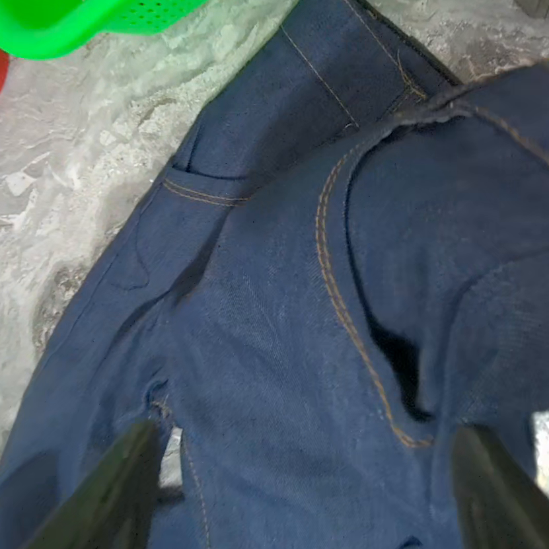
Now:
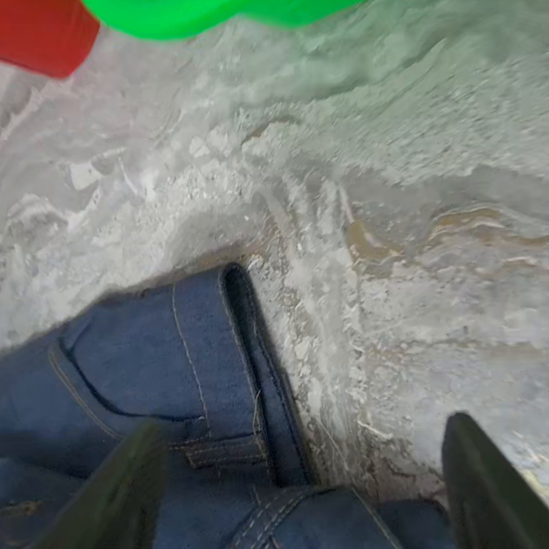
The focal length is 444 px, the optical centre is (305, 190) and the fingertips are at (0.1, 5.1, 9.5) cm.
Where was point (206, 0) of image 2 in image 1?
[81, 27]
